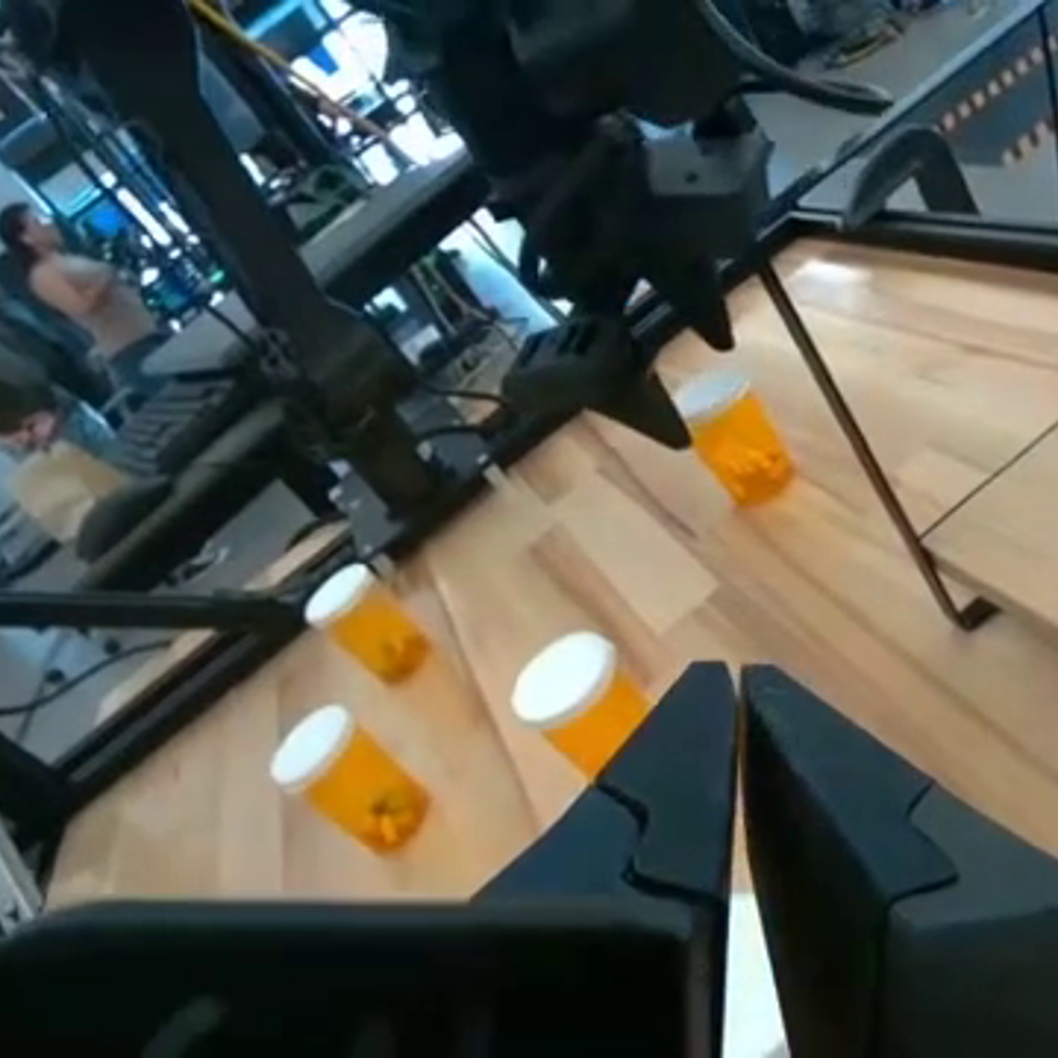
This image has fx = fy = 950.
the white cap at (562,680) real width	44 mm
camera-to-white cap at (562,680) distance	371 mm
